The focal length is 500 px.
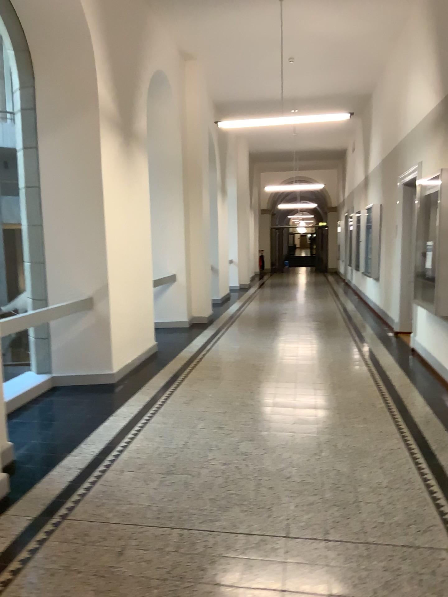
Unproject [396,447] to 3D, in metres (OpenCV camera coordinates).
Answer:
(1.24, 1.09, 3.61)

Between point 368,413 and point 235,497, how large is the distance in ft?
5.98

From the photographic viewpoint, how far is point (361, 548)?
245 cm

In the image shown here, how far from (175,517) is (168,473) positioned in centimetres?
54

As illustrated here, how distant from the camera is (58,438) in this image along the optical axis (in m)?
3.87

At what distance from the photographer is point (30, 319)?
4.21 meters

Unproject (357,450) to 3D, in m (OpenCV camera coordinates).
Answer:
(0.95, 1.10, 3.58)

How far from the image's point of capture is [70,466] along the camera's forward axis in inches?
134

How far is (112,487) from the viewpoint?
3.11 meters

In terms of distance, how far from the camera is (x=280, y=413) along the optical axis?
437cm

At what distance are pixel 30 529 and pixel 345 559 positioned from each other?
1.64 m

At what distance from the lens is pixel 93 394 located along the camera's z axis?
494 cm

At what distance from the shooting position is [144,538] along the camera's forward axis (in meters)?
2.56

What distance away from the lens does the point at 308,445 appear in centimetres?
368

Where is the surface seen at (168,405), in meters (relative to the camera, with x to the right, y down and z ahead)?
(-0.52, 1.00, 4.59)
